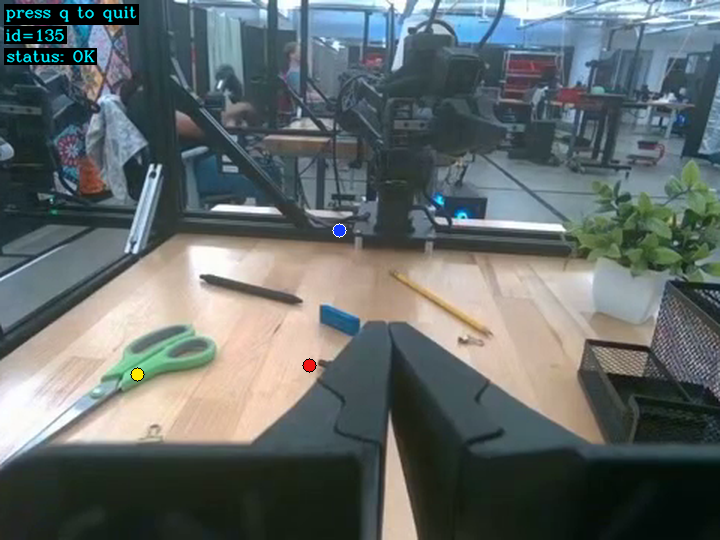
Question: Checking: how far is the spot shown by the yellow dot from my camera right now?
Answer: Maybe 39.1 centimetres.

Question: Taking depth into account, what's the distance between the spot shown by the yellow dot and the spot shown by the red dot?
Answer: ~14.4 centimetres

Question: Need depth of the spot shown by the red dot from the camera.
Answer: About 43.5 centimetres.

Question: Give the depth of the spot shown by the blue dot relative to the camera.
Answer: Roughly 75.8 centimetres.

